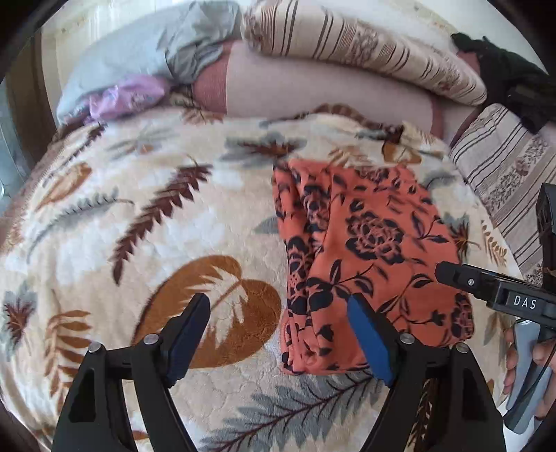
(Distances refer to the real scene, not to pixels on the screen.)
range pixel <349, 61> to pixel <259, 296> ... 550 millimeters.
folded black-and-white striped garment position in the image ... Can't see any folded black-and-white striped garment.
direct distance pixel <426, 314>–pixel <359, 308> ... 120 millimeters.
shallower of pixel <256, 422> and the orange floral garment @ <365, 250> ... Pixel <256, 422>.
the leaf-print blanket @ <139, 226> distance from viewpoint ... 229 millimeters.
